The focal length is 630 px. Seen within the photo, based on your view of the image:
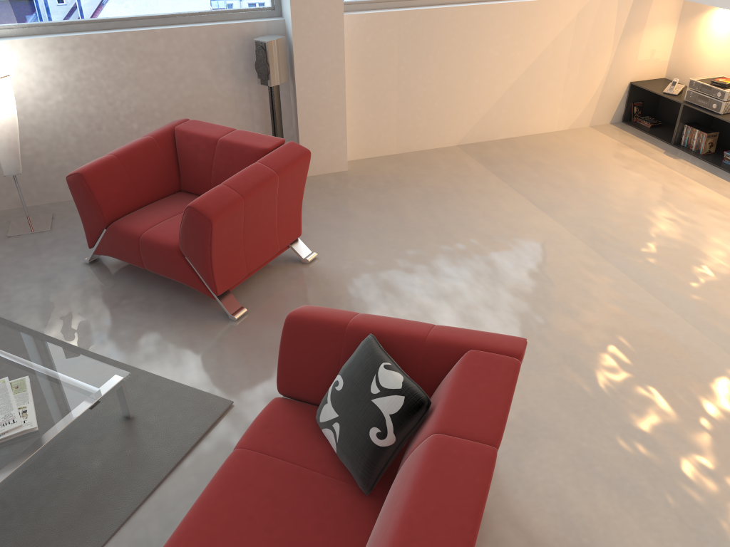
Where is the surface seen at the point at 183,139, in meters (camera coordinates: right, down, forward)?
(-1.17, -0.86, 4.07)

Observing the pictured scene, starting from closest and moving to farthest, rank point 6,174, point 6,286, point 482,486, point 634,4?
1. point 482,486
2. point 6,286
3. point 6,174
4. point 634,4

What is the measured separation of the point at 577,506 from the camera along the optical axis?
98.5 inches

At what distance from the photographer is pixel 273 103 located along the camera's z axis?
4841 millimetres

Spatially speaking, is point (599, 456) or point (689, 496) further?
point (599, 456)

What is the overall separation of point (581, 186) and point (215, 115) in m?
2.94

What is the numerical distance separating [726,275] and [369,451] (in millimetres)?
2937

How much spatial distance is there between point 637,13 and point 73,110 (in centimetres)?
487

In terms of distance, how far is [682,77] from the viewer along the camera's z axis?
6.00m

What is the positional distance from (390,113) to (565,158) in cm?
158

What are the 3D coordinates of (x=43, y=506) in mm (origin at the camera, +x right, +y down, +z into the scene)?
(-1280, 928, 2513)

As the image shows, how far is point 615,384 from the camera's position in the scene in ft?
10.2

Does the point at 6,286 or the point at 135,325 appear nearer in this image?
the point at 135,325

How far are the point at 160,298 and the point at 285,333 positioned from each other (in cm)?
159

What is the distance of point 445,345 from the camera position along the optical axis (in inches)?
88.3

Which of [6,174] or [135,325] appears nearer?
[135,325]

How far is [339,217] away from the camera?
4.61 m

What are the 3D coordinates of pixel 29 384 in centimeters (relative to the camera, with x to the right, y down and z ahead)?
(-141, 47, 266)

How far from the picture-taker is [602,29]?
5701 mm

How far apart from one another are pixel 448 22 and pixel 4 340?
4.03m

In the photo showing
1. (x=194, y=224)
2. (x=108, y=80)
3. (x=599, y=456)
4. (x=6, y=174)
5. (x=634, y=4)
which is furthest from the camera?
(x=634, y=4)

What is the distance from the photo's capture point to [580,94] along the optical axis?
598 cm

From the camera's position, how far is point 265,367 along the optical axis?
10.6 feet
